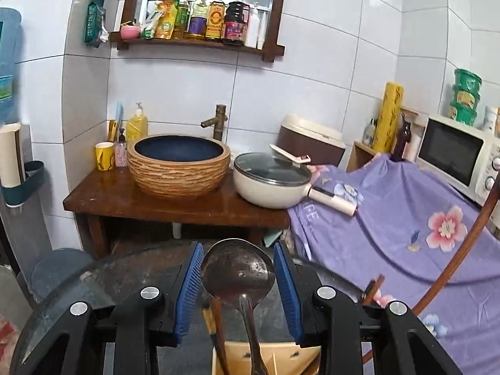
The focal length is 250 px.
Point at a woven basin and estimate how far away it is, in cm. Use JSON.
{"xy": [178, 165], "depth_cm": 72.1}
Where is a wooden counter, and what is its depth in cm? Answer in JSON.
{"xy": [112, 195], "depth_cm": 77.4}
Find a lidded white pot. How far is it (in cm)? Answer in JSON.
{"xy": [272, 179], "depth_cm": 78.2}
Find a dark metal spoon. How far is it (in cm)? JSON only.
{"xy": [238, 273], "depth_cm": 11.4}
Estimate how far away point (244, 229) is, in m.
0.869
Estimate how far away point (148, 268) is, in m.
0.510
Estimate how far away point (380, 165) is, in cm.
98.4
